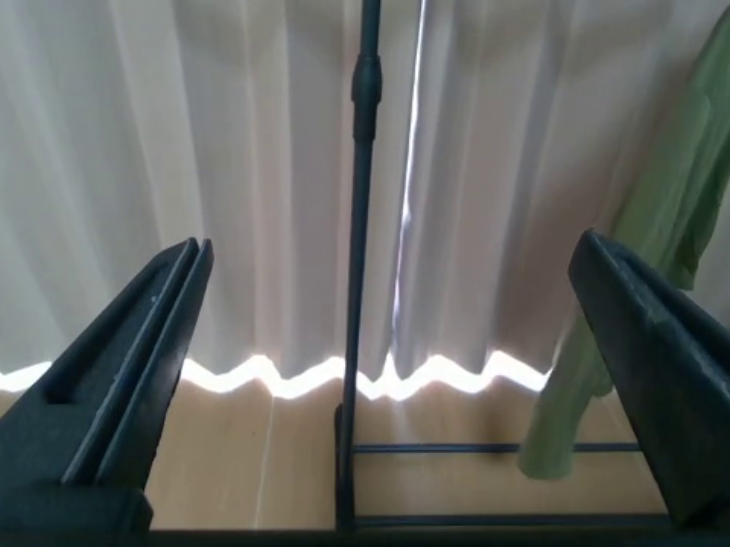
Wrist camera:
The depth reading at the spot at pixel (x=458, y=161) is 89.7 cm.
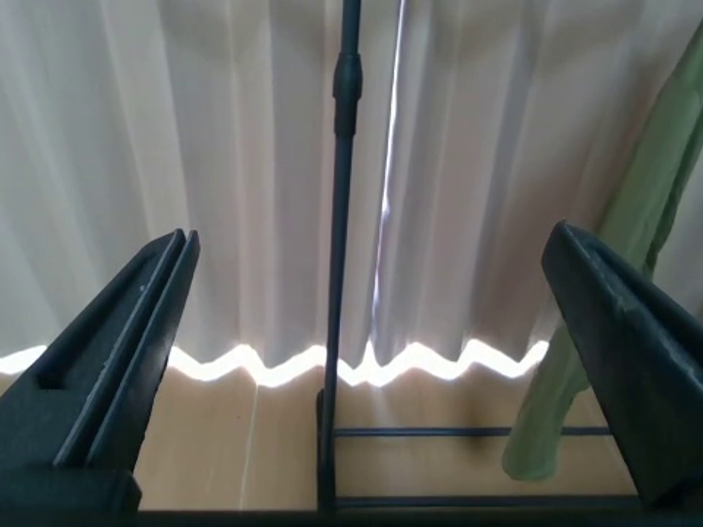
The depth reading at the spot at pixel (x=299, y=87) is 80.6 cm.
